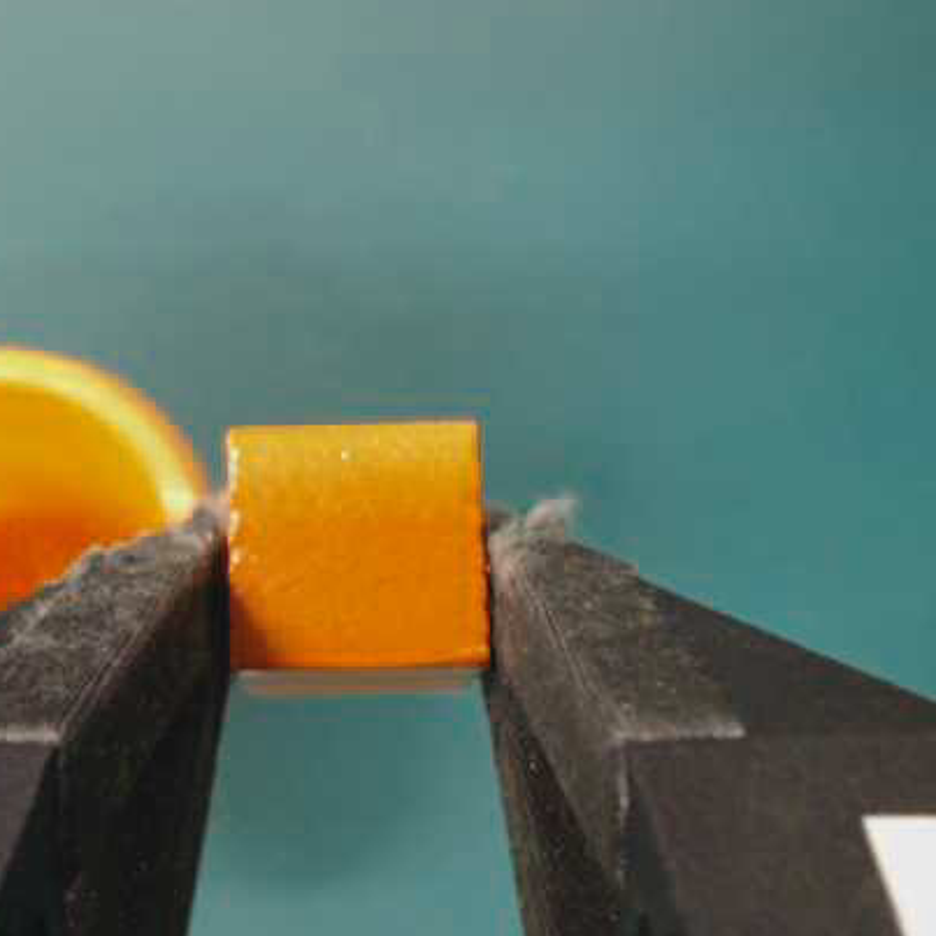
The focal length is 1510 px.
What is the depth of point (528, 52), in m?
0.321
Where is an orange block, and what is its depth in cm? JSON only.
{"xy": [356, 519], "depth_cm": 15.2}
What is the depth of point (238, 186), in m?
0.301
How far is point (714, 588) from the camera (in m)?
0.283
